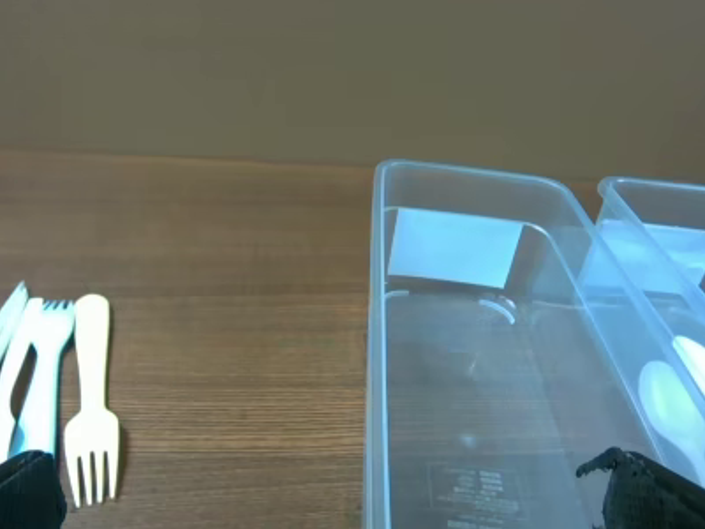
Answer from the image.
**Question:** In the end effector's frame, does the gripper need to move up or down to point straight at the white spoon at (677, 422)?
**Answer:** You'd move down.

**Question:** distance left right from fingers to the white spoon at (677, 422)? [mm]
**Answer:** Roughly 175 mm to the right.

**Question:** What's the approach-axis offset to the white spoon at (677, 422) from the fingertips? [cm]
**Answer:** Estimated 15.7 cm.

